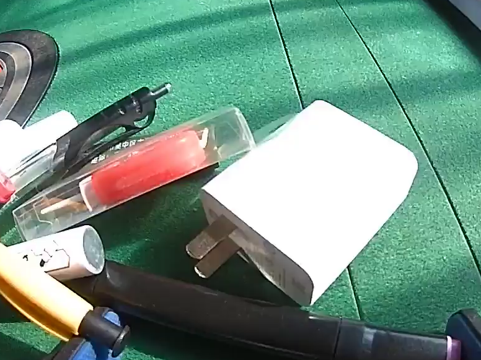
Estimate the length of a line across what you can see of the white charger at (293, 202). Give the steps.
True span ≈ 4.6 cm
Endpoints: (241, 157), (355, 256)
Span in the image = sqrt((355 - 241)^2 + (256 - 157)^2) = 151 px
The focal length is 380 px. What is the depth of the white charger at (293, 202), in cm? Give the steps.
Distance from the camera = focal length * true span / span in the image = 380 * 4.6 / 151 = 11.6 cm
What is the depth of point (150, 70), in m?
0.197
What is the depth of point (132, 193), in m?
0.117
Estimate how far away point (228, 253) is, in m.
0.115
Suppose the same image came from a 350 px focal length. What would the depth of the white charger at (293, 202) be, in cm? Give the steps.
Distance from the camera = focal length * true span / span in the image = 350 * 4.6 / 151 = 10.7 cm
